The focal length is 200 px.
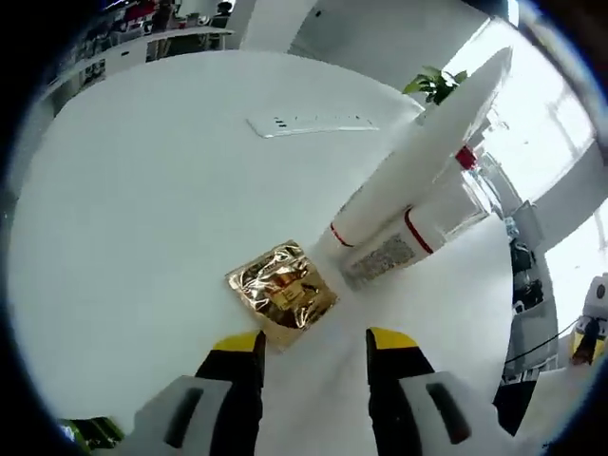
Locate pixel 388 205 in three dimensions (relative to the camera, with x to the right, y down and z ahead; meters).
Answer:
(0.039, -0.019, 0.099)

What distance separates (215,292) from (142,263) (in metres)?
0.064

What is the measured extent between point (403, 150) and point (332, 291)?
0.387ft

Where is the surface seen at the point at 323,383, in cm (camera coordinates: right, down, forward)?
(0.8, 10.4, 12.0)

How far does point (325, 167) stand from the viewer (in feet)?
0.760

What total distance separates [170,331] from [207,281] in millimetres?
46

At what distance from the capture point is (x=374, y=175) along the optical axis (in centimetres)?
9.8

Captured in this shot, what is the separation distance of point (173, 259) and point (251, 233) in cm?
6.7

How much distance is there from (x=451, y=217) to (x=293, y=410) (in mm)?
156

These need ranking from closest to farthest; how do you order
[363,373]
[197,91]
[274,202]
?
1. [363,373]
2. [274,202]
3. [197,91]

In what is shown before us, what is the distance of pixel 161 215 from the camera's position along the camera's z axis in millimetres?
131

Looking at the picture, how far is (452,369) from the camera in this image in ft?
0.534

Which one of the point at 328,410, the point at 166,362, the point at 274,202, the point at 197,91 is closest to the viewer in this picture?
the point at 166,362

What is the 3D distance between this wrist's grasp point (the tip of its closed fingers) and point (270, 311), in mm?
27

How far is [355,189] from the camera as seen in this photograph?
0.233 metres

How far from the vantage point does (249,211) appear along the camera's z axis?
0.165 m

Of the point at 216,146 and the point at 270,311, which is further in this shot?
the point at 216,146

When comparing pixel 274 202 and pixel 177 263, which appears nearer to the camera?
pixel 177 263

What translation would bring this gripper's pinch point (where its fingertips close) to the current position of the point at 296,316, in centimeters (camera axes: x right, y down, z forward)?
(-0.9, 0.2, 0.7)

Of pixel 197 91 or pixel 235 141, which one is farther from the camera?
pixel 197 91

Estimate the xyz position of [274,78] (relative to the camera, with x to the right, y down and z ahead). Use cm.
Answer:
(-9.0, -37.4, 34.3)

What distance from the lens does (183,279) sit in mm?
119

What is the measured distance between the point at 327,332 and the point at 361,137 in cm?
31.9

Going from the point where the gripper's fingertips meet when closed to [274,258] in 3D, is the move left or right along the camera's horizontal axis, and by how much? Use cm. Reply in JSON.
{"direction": "left", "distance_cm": 2.6}

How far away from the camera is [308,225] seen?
181 mm

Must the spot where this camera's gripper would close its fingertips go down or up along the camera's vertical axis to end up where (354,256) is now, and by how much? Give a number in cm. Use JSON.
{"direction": "up", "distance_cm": 3.9}

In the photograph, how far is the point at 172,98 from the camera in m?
0.200
